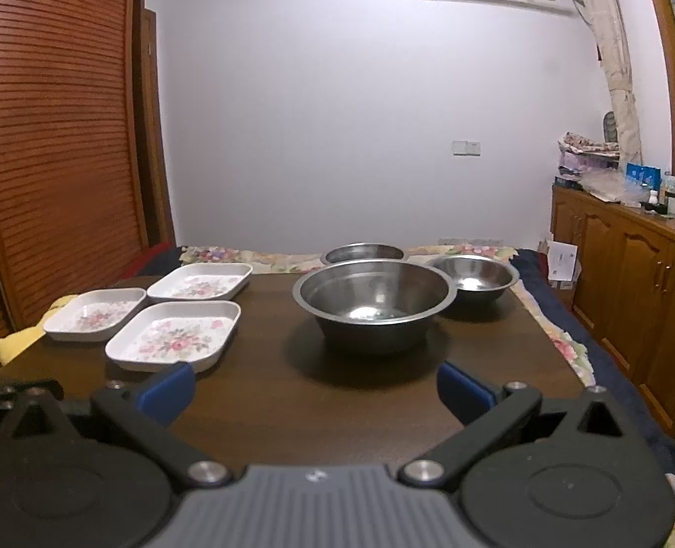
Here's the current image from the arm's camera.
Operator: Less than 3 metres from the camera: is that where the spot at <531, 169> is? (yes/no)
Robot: yes
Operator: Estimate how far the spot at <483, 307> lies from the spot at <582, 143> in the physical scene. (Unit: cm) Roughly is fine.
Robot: 193 centimetres
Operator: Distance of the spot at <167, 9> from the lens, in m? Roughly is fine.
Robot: 1.87 metres
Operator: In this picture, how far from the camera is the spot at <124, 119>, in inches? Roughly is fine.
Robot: 45 inches
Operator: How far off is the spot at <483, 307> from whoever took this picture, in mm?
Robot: 448 millimetres
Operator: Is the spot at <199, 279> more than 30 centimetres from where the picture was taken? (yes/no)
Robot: yes
